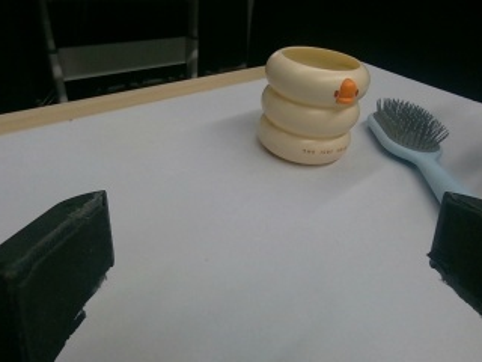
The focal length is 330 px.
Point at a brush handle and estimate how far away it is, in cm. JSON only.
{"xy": [431, 165], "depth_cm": 34.2}
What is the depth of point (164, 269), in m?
0.222
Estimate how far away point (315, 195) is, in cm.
30.8
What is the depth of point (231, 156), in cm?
34.7
